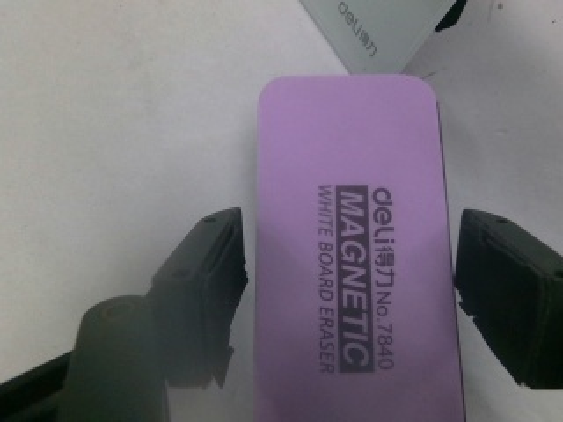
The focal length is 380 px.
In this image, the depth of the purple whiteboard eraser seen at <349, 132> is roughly 3 in.
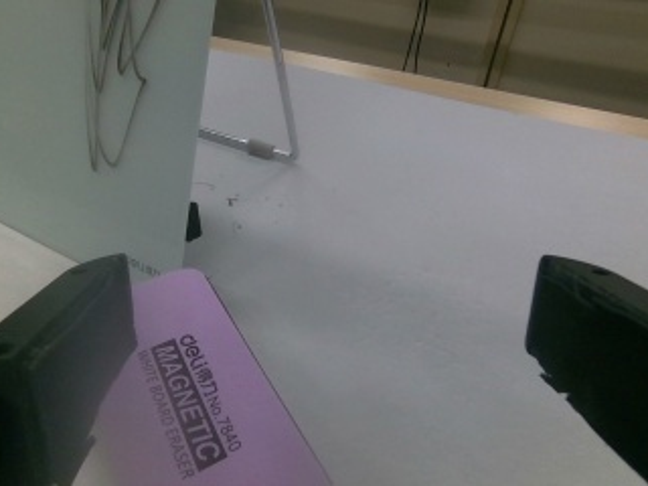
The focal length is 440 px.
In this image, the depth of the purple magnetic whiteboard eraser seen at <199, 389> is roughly 5 in.
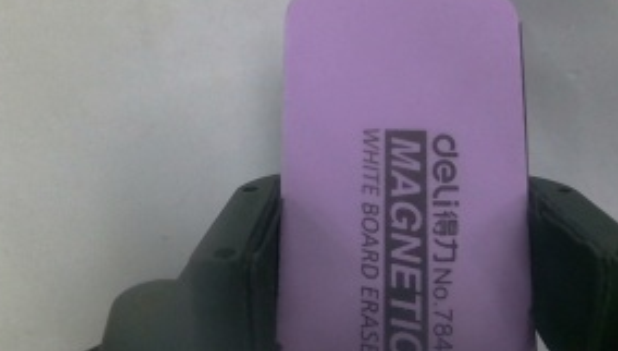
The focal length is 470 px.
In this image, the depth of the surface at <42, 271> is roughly 5 in.
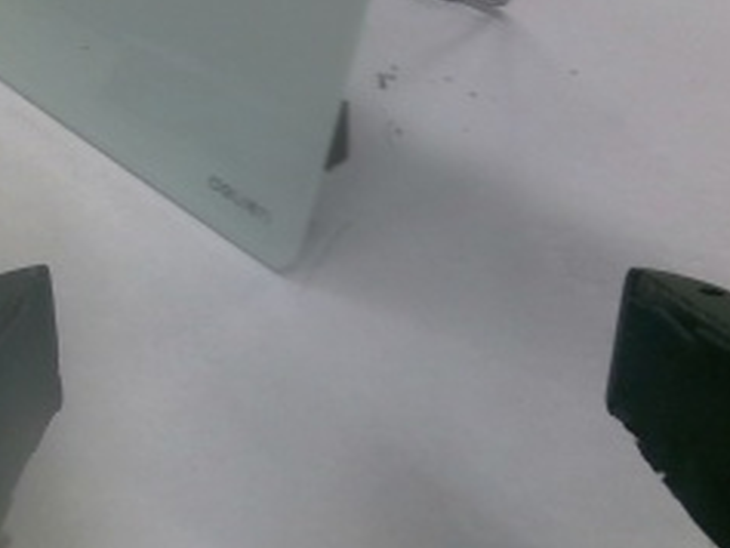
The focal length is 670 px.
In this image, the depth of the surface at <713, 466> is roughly 3 in.
